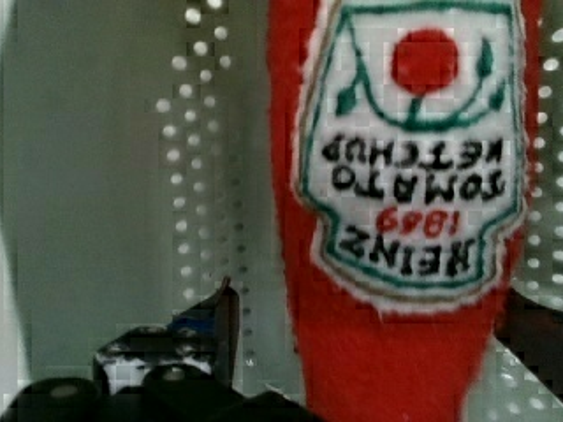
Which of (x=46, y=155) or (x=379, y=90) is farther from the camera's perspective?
(x=46, y=155)

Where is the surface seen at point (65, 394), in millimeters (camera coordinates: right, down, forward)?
(-38, 32, 94)

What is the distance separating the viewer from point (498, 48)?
0.392ft

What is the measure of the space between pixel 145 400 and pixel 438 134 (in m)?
0.08

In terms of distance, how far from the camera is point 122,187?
0.18 metres

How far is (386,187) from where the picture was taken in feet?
0.41

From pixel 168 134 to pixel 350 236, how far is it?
79 millimetres

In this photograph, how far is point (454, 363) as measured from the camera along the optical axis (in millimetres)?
145

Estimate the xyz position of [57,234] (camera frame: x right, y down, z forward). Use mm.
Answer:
(-76, 8, 181)

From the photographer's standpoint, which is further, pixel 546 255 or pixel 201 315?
pixel 546 255

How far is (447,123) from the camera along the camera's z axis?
0.398ft

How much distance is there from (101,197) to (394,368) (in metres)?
0.11

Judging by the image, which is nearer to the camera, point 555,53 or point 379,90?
point 379,90

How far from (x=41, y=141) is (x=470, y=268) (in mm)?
136

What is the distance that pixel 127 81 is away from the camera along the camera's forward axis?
0.17 metres

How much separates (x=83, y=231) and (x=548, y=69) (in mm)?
159

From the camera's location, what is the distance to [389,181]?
12.6 centimetres

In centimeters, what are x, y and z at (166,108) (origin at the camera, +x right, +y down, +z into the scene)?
(-3.8, -3.4, 17.8)

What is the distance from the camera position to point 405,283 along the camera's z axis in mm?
136

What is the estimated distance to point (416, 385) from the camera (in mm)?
145

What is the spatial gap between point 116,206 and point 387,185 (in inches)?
3.87
